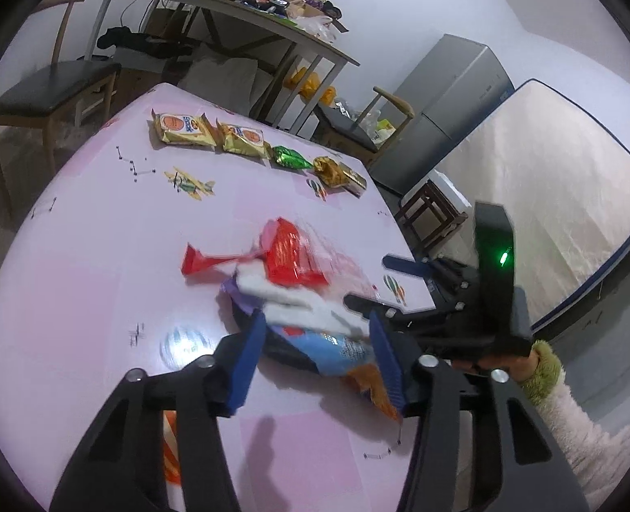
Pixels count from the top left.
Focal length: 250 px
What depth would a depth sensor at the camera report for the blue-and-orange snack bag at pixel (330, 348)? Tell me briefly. 0.6 ft.
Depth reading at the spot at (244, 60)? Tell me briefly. 3.6 ft or so.
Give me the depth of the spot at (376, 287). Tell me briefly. The camera is 1.1 ft from the spot at (376, 287).
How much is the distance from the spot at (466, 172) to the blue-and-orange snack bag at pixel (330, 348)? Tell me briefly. 6.4 ft
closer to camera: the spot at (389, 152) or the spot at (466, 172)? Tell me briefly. The spot at (466, 172) sits closer.
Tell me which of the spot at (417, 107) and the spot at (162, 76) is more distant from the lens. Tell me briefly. I think the spot at (417, 107).
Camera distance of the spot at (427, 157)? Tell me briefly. Approximately 6.3 ft.
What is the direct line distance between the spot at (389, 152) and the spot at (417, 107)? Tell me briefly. That's roughly 1.5 ft.
